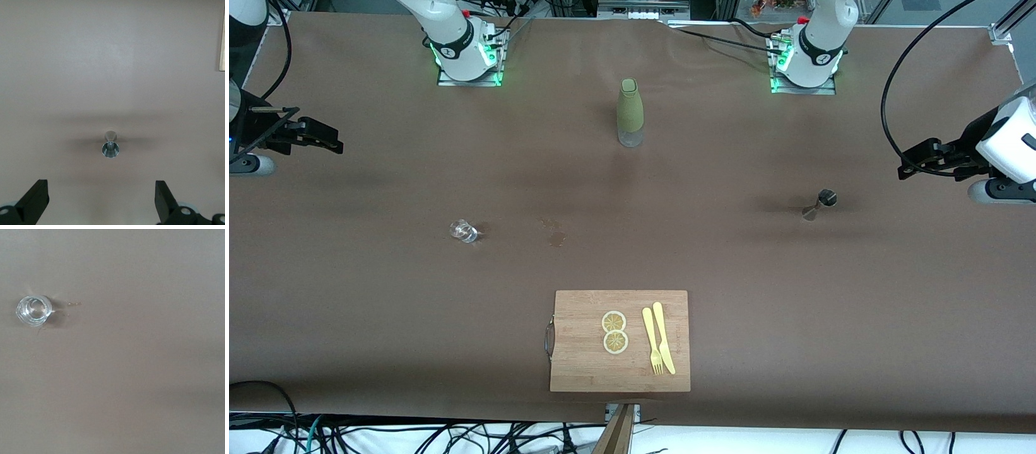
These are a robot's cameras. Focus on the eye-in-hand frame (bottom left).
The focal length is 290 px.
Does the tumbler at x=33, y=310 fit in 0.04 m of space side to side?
no
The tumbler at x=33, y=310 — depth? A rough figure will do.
0.52 m
